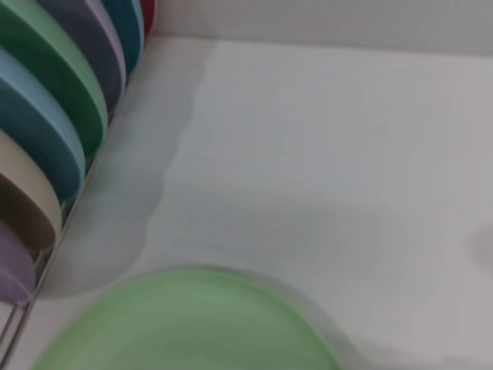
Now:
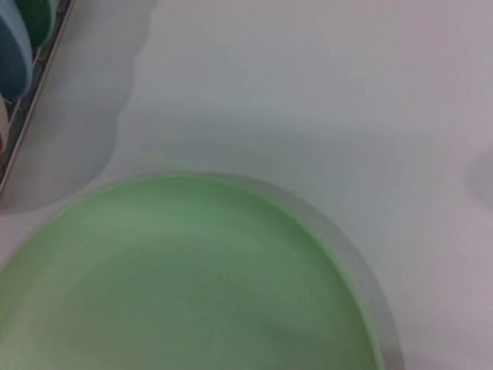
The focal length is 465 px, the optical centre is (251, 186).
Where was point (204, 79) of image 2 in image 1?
[220, 188]
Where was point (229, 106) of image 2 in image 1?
[241, 212]
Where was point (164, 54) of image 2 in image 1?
[188, 165]
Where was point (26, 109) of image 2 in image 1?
[70, 207]
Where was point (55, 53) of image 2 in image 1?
[96, 160]
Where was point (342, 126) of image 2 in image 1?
[333, 233]
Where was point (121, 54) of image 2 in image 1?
[152, 164]
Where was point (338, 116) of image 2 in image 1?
[329, 225]
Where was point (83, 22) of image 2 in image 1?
[120, 135]
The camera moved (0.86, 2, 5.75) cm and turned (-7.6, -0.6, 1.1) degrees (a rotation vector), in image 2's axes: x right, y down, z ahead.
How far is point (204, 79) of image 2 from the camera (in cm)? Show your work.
Same point in image 1: (220, 188)
Lens distortion: small
With the camera's turn undone = (220, 188) rotated by (7.6, 0.6, -1.1) degrees = (224, 127)
Disparity in y = 127 - 79 = 48 px
Pixels from centre = 127 - 186 = -59 px
Depth = (focal length · move down - pixels from centre · move ahead) / disparity = (465 · 2 - (-59) · 5.75) / 48 = (930 - (-339.25)) / 48 = 1269.25 / 48 = 26.4 cm
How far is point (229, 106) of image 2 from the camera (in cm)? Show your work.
Same point in image 1: (241, 212)
Lens distortion: small
With the camera's turn undone = (241, 212) rotated by (7.6, 0.6, -1.1) degrees = (246, 150)
Disparity in y = 150 - 106 = 44 px
Pixels from centre = 150 - 186 = -36 px
Depth = (focal length · move down - pixels from centre · move ahead) / disparity = (465 · 2 - (-36) · 5.75) / 44 = (930 - (-207)) / 44 = 1137 / 44 = 25.8 cm
